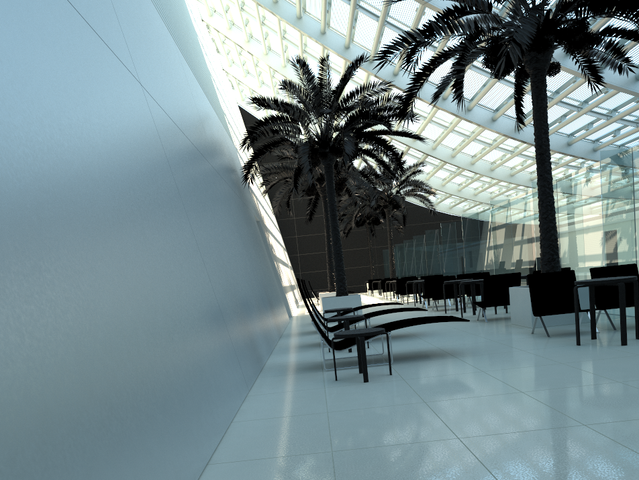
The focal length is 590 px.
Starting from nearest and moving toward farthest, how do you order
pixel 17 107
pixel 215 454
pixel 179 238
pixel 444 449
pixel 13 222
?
pixel 13 222, pixel 17 107, pixel 444 449, pixel 215 454, pixel 179 238

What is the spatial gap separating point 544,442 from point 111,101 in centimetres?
389

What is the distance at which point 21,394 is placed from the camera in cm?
184

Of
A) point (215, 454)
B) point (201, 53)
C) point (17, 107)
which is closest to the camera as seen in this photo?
point (17, 107)

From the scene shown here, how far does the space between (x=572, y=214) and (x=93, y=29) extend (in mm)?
9458

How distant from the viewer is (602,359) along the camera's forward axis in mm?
5895

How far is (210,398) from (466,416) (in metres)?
1.91

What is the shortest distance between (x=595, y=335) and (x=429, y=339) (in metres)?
2.52

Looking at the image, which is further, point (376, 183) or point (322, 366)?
point (376, 183)

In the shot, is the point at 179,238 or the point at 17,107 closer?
the point at 17,107

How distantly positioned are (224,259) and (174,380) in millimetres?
4309

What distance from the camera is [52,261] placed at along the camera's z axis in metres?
2.49

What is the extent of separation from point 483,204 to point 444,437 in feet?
115

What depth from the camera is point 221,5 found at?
2590cm

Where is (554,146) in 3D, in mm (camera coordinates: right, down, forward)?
(8389, -3276, 21808)

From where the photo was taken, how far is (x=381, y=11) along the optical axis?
717 inches

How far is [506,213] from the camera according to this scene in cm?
1509

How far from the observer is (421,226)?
40432 mm

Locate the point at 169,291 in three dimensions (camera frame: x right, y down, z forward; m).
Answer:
(-1.09, 0.37, 4.26)

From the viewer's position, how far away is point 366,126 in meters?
15.5

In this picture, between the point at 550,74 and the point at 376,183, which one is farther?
the point at 376,183

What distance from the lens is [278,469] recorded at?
3316mm

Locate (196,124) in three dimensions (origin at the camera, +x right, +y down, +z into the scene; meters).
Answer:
(-2.04, -1.88, 10.26)
